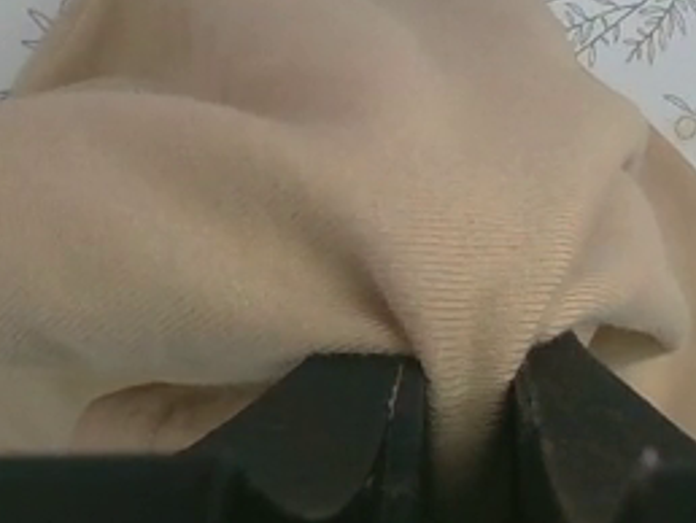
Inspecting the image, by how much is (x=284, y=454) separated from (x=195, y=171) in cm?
5.7

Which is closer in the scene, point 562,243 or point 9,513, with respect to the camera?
point 9,513

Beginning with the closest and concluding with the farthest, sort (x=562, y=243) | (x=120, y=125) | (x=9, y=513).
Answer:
(x=9, y=513) → (x=562, y=243) → (x=120, y=125)

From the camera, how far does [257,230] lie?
0.405 feet

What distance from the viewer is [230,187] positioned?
126mm

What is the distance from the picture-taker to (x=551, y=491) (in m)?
0.071

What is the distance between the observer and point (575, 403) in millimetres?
91

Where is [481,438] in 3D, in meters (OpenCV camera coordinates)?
(0.014, 0.018, 0.109)

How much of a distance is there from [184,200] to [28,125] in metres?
0.030

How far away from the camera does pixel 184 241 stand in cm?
12.8

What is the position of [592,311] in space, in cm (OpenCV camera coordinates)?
(2.8, 0.6, 11.8)

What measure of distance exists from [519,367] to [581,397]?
0.012m

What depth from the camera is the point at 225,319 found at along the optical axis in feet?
0.404

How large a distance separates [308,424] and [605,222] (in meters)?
0.054

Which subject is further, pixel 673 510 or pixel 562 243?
pixel 562 243

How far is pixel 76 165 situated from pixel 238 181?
0.027m

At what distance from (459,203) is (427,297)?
1.2cm

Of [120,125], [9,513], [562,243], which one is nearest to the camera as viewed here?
[9,513]

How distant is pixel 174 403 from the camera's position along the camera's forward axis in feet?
0.499

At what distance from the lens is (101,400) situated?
16.0 centimetres

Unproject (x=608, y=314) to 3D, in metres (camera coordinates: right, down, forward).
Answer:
(0.031, 0.006, 0.123)

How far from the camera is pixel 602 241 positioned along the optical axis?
0.408 feet
